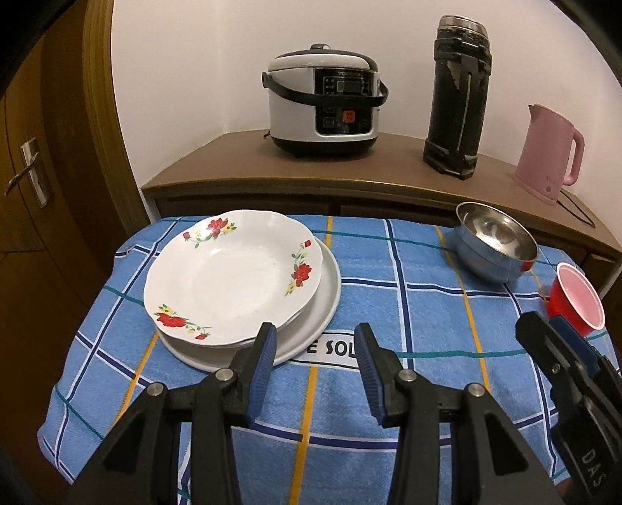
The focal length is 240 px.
(1) Give a pixel on a wooden sideboard, and its distance along the optical axis in centimeters.
Solution: (241, 163), 39.3 cm
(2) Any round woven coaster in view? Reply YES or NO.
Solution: NO
(3) Along the viewing direction, how far away is the plain white plate?
Solution: Looks like 22.8 cm.
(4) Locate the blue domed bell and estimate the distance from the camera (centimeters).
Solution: I'd need a view that shows the blue domed bell, and this one doesn't.
(5) Is pixel (241, 311) or is the rice cooker the farther one from the camera?
Solution: The rice cooker lies farther out.
(6) Measure how far pixel (476, 323) and pixel (224, 183) are from each other.
Solution: roughly 39.5 cm
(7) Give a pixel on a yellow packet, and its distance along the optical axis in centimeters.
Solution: This image doesn't seem to have a yellow packet in it.
